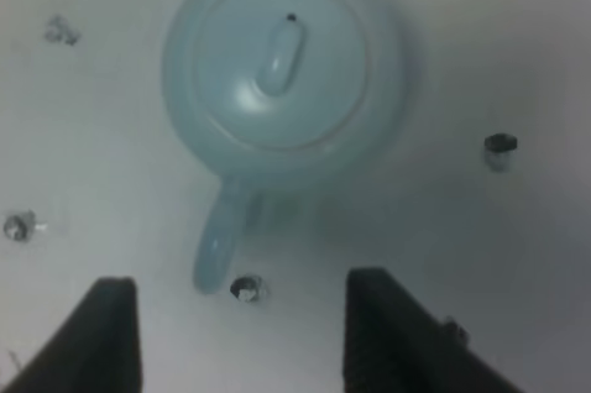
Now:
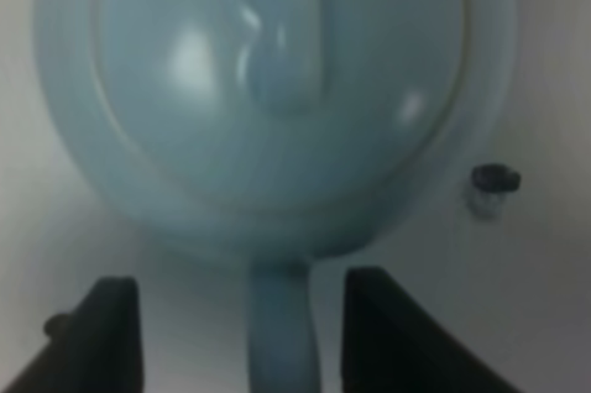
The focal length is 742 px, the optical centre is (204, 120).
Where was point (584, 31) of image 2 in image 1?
[532, 42]
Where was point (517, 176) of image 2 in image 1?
[514, 139]
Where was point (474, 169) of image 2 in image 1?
[484, 139]
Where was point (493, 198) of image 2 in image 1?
[502, 156]
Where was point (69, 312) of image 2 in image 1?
[244, 275]
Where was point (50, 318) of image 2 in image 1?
[233, 282]
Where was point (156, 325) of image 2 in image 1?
[301, 276]
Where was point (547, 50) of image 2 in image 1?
[512, 57]
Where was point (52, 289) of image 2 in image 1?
[231, 263]
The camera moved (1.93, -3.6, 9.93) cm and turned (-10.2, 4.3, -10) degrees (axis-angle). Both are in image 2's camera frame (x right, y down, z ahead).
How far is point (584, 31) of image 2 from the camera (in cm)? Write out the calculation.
Same point in image 1: (532, 42)
Lens distortion: small
Without the rotation = (532, 42) rotated by (10.2, -4.3, 10) degrees = (496, -36)
Shift in x = 496 − 584 = -88 px
Pixels from centre = 496 − 204 = 292 px
Depth = (focal length × move right − pixels from centre × move ahead) ÷ shift = (742 × 1.93 − 292 × 9.93) ÷ (-88) = (1432.06 − 2899.56) ÷ (-88) = -1467.5 ÷ (-88) = 16.7 cm
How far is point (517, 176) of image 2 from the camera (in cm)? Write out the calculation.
Same point in image 1: (514, 139)
Lens distortion: small
Without the rotation = (514, 139) rotated by (10.2, -4.3, 10) degrees = (456, 56)
Shift in y = 56 − 176 = -120 px
Pixels from centre = 56 − 120 = -64 px
Depth = (focal length × move down − pixels from centre × move ahead) ÷ shift = (742 × (-3.6) − (-64) × 9.93) ÷ (-120) = (-2671.2 − (-635.52)) ÷ (-120) = -2035.68 ÷ (-120) = 17.0 cm
